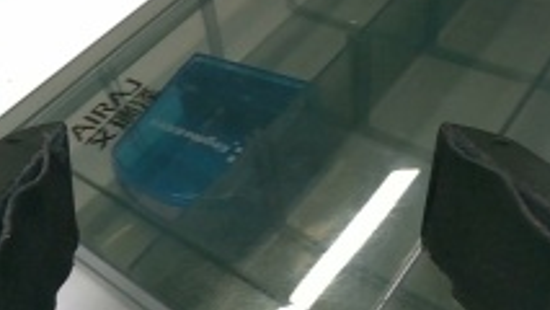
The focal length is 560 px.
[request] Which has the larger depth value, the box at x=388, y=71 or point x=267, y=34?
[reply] point x=267, y=34
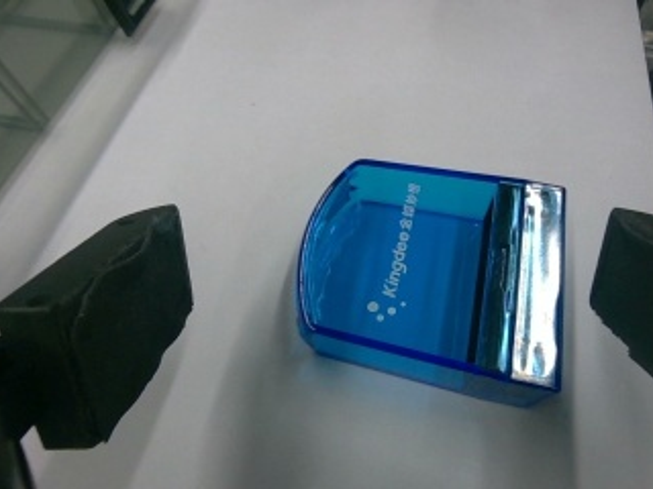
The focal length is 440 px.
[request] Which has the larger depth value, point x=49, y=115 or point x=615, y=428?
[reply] point x=49, y=115
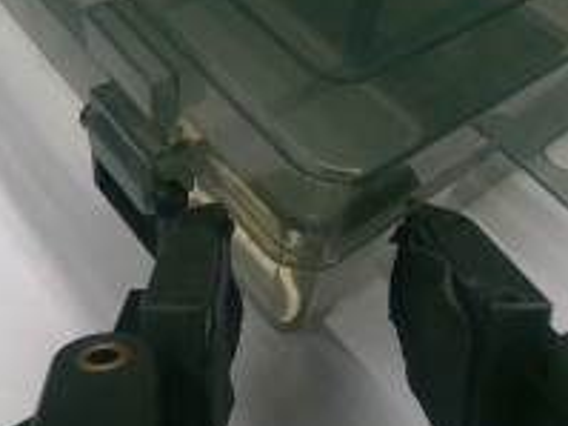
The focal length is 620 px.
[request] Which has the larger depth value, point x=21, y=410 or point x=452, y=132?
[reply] point x=21, y=410
